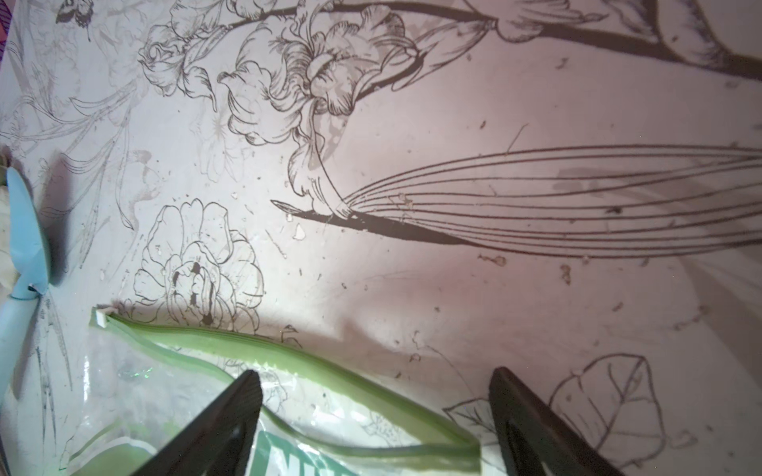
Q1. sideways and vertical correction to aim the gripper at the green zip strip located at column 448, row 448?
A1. Right by 2.8cm / down by 2.7cm

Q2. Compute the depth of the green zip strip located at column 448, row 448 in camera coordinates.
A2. 10.2cm

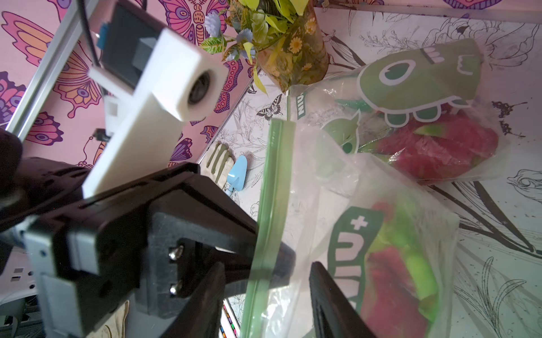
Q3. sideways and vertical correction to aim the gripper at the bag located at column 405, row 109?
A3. Right by 18.4cm / up by 3.7cm

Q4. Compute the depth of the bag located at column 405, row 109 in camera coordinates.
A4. 25.3cm

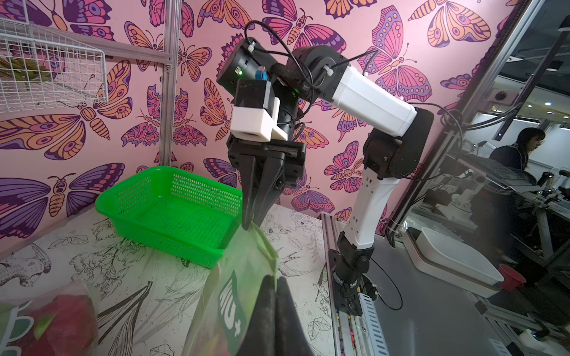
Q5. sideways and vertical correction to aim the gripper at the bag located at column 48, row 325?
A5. Left by 30.2cm / down by 20.0cm

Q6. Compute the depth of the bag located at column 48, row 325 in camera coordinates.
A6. 26.4cm

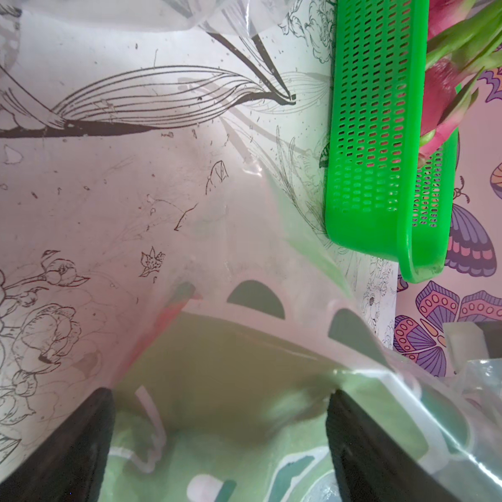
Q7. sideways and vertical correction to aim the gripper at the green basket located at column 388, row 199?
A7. Right by 15.8cm / up by 0.3cm

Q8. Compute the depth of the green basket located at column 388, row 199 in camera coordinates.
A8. 26.9cm

